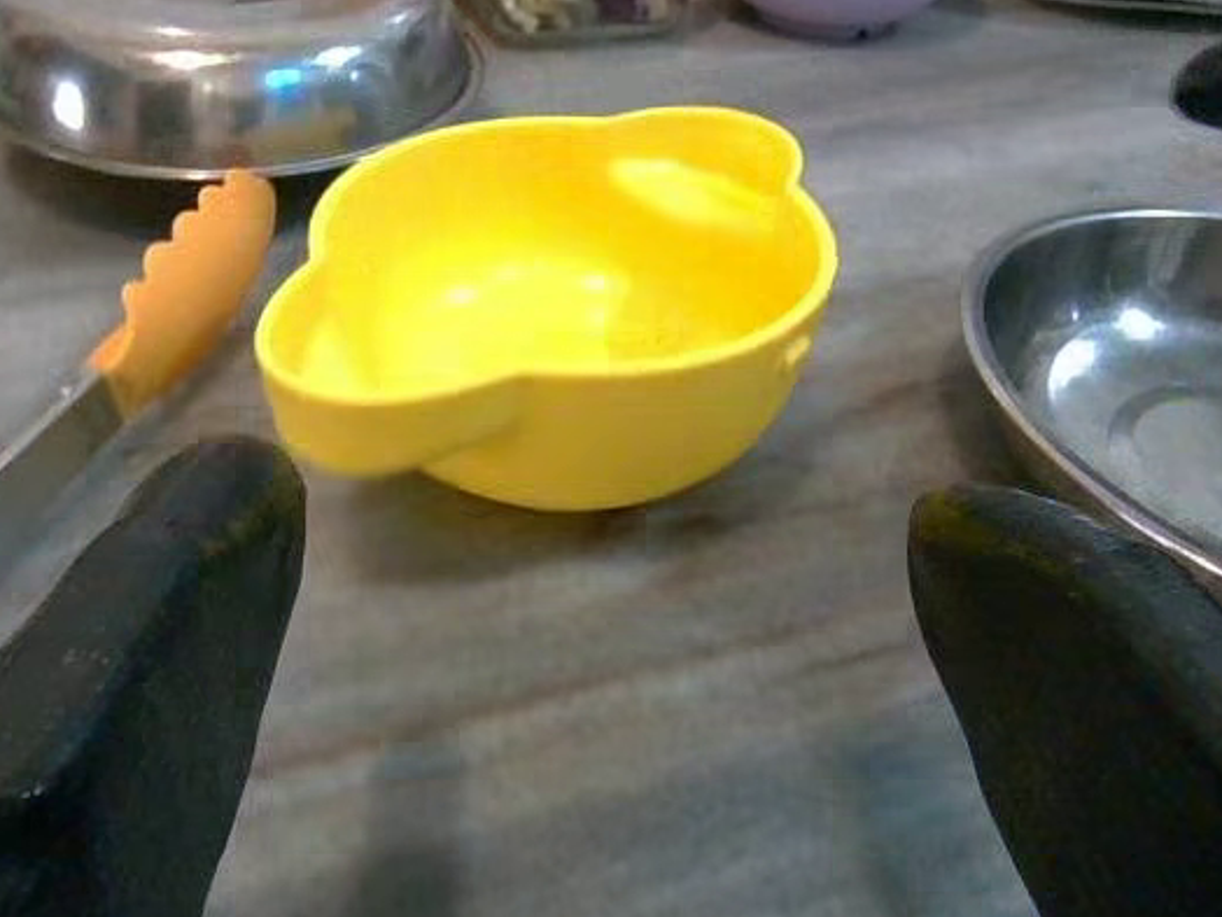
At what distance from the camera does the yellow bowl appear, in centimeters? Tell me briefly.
From the lens, the yellow bowl is about 23.8 cm away.
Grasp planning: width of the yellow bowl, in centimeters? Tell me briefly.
Edge to edge, the yellow bowl spans 10.2 cm.
